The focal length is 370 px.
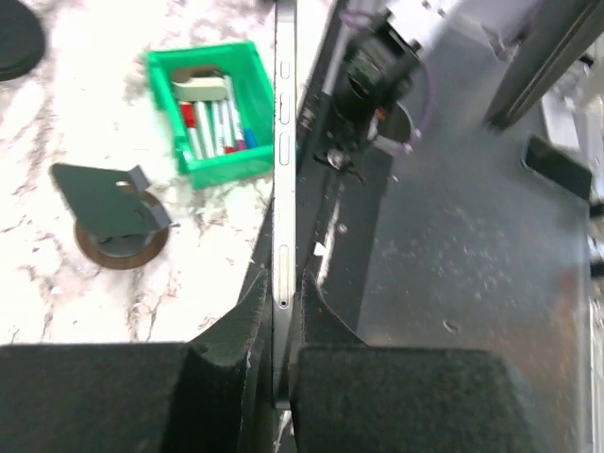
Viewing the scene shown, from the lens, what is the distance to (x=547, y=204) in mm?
615

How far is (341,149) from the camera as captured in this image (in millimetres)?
510

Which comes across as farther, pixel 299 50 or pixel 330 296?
pixel 299 50

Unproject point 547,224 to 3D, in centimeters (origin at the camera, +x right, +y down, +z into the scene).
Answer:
(39.9, -1.1, 60.3)

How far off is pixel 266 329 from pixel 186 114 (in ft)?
1.355

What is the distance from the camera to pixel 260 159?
15.83 inches

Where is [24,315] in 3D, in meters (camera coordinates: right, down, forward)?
(-0.271, 0.082, 0.352)

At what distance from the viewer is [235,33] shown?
0.516 meters

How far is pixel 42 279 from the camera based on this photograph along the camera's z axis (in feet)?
1.199

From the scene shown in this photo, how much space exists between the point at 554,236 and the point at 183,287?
0.578 meters

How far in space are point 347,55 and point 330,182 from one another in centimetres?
15.7

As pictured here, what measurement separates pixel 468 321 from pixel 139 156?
47.5cm

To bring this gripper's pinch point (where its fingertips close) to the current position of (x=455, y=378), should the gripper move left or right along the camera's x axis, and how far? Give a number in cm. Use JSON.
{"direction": "right", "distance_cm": 2.0}

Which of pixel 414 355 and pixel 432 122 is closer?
pixel 414 355

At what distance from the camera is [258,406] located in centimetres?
7.2

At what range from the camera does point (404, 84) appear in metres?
0.423

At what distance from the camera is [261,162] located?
1.378ft

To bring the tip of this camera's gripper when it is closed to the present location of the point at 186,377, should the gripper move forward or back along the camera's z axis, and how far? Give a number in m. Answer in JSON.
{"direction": "back", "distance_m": 0.109}

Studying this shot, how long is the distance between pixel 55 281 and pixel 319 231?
293 millimetres

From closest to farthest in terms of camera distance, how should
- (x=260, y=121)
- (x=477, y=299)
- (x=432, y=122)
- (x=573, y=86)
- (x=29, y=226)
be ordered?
(x=29, y=226) < (x=260, y=121) < (x=477, y=299) < (x=432, y=122) < (x=573, y=86)

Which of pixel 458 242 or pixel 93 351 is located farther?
pixel 458 242

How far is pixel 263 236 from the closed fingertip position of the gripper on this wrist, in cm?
30.5

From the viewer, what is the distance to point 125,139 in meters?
0.428

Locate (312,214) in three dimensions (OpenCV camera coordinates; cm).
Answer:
(1.0, -2.1, 47.6)

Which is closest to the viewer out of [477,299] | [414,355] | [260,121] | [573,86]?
[414,355]

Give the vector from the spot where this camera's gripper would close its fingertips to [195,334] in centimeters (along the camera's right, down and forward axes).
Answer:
(-11.1, 9.2, 24.7)

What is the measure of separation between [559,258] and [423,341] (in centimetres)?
29.8
